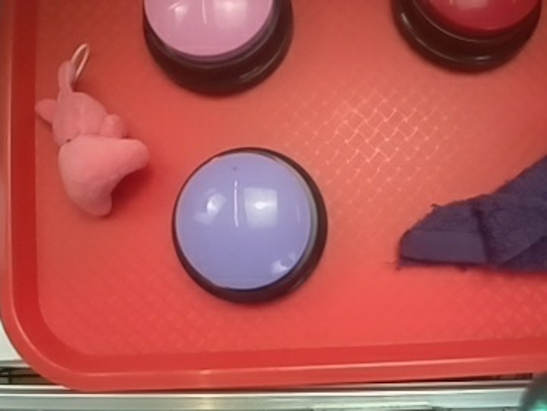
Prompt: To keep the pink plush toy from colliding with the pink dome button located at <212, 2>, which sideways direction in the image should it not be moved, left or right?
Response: Right

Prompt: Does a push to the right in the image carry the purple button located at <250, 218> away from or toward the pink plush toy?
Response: Away from

